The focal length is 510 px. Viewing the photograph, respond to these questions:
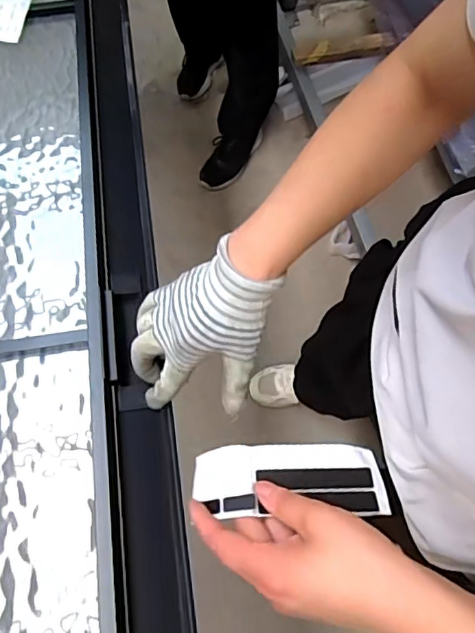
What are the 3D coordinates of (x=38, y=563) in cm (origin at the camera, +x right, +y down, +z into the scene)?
(-15.5, 18.8, 41.3)

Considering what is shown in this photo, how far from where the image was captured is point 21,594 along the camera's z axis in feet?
1.334

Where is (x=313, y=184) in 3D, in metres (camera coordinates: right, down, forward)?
(0.056, -0.100, 0.373)

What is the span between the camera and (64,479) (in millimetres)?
434

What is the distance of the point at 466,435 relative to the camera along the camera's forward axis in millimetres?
308

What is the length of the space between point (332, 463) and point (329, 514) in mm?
65

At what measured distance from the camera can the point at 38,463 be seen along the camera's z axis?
17.19 inches

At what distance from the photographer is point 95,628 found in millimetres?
405

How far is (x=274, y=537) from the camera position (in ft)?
1.164

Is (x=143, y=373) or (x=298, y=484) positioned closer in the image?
(x=298, y=484)

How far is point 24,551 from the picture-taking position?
416 millimetres

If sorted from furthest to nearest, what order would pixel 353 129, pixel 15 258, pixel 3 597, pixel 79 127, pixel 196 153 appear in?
1. pixel 196 153
2. pixel 79 127
3. pixel 15 258
4. pixel 3 597
5. pixel 353 129

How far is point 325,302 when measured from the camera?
1303 millimetres

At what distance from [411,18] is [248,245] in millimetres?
1324

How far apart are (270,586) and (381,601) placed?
0.060 m

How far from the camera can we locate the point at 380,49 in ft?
4.679

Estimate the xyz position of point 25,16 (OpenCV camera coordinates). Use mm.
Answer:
(-276, -391, 603)

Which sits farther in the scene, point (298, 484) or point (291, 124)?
point (291, 124)

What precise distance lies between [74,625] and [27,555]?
0.203ft

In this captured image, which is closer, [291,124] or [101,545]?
[101,545]

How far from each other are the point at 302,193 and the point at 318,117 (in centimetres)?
131.9

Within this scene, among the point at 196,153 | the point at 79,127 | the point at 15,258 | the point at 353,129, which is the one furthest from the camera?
the point at 196,153

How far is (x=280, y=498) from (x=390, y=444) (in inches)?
4.78
